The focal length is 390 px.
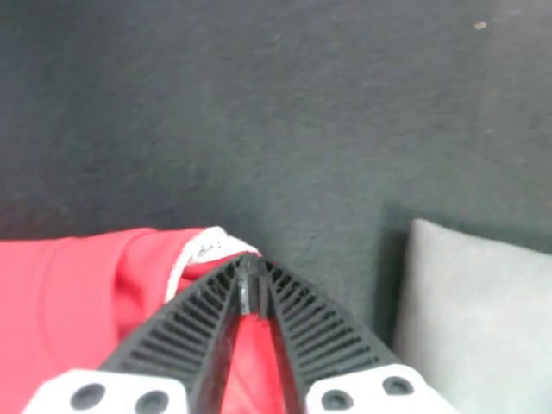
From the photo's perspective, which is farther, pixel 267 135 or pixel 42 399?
pixel 267 135

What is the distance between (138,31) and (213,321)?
10.7 cm

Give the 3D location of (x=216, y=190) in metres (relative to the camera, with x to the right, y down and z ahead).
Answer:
(-0.025, -0.006, 0.138)

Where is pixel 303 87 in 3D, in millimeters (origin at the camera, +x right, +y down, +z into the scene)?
(7, -45, 147)

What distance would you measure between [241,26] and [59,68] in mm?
66

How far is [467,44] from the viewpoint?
0.163 m

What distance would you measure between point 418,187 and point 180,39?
0.345ft

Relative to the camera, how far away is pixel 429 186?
0.153m

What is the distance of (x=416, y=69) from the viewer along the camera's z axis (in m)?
0.156

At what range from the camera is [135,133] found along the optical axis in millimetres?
137

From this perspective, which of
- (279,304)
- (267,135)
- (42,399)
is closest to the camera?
(42,399)

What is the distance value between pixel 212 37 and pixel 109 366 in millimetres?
115

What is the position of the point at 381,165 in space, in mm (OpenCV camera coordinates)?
(37, -16, 150)

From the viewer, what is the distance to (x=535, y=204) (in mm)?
160

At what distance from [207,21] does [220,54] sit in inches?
0.52

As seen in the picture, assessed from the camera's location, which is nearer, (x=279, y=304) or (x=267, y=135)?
(x=279, y=304)

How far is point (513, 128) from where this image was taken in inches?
6.41

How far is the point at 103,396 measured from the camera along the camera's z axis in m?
0.072

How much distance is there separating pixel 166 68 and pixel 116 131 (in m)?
0.029

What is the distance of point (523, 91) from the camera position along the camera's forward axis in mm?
166

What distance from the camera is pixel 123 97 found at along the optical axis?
137mm

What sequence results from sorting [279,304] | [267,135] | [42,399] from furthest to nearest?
[267,135], [279,304], [42,399]

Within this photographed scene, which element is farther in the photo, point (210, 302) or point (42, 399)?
point (210, 302)
